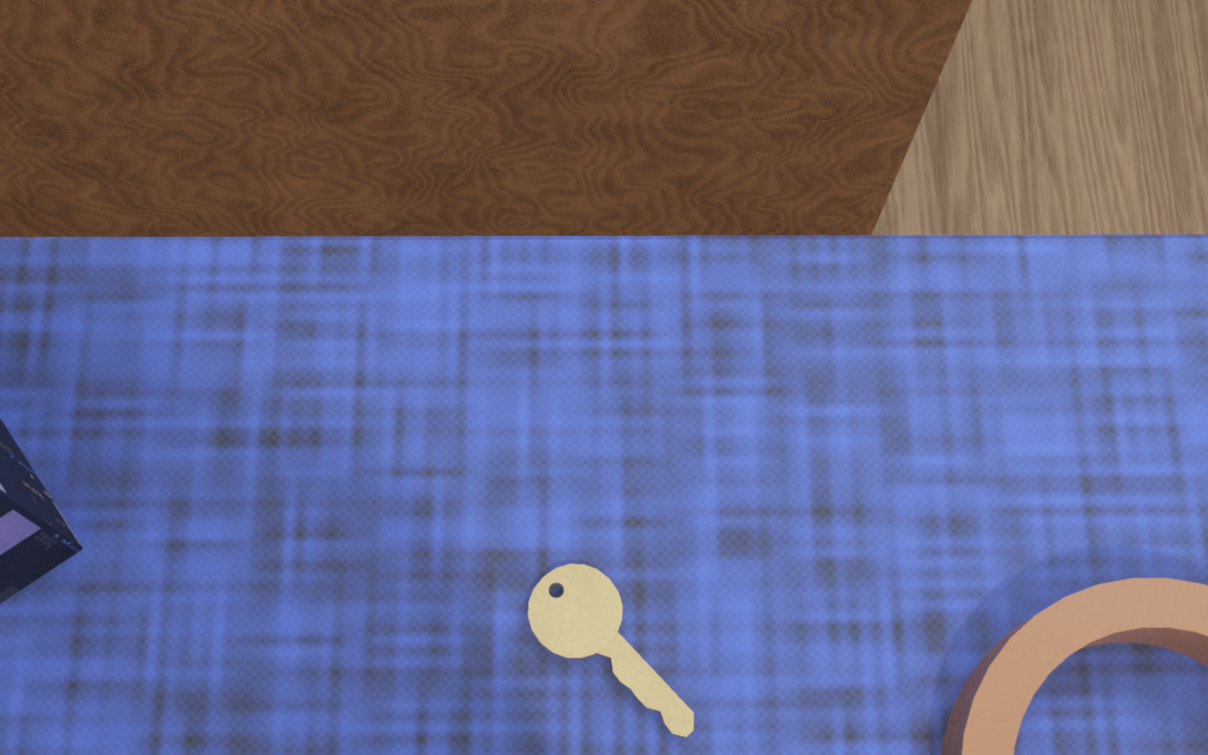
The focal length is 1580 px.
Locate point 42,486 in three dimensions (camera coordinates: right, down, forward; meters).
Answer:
(-0.147, 0.029, 0.413)

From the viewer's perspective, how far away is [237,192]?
124.8 centimetres

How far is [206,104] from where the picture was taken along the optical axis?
111.0cm

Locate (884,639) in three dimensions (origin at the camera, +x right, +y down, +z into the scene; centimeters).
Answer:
(7.2, 6.7, 40.5)

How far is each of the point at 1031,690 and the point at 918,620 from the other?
0.038m

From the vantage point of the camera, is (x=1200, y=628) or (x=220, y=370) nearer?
(x=1200, y=628)

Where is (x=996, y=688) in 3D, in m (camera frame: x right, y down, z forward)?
(0.094, 0.074, 0.377)

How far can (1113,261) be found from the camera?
0.438 m

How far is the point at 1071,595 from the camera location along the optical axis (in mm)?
384

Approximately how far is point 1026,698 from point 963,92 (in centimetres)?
113.3

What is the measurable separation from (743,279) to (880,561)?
0.086m

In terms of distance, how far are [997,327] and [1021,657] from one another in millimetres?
97

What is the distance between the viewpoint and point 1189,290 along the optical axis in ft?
1.429

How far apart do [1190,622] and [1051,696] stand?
40 mm

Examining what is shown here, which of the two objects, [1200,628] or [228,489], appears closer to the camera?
[1200,628]

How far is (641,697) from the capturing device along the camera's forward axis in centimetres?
39.6

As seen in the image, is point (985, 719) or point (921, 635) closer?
point (985, 719)

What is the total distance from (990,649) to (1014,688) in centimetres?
2.5

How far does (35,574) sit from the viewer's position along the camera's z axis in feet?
1.322

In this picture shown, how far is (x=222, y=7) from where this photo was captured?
988 millimetres

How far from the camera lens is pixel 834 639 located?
0.405 metres
